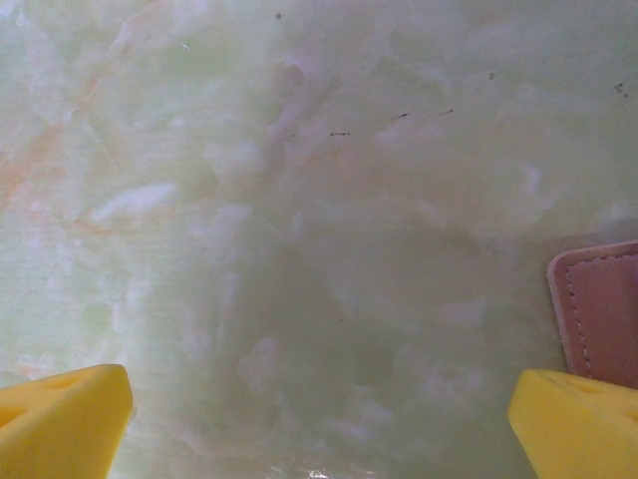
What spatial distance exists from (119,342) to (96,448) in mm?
40

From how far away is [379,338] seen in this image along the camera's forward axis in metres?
0.101

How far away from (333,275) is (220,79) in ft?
0.218

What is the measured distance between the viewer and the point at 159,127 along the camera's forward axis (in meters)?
0.119

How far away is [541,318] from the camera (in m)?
0.092

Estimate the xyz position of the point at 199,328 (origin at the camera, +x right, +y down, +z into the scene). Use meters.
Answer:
(-0.034, 0.026, 0.112)

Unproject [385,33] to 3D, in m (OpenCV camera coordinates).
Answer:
(0.018, -0.055, 0.105)

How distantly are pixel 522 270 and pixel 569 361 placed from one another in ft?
0.076

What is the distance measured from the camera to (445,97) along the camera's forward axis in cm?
10.0

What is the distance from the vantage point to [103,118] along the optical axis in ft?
0.405

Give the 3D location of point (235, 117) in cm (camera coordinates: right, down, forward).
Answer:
(-2.4, -3.5, 11.3)

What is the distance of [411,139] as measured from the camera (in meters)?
0.102

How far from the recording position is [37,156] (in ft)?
0.422

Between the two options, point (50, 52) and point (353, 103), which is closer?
point (353, 103)

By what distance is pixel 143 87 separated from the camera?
0.397ft

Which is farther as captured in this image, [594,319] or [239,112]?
[239,112]

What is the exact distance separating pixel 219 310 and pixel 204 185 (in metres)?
0.037

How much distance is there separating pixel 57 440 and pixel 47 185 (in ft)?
0.292

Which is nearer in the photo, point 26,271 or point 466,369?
point 466,369

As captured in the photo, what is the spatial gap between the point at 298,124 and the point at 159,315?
0.225 feet

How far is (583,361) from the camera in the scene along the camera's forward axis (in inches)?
3.53
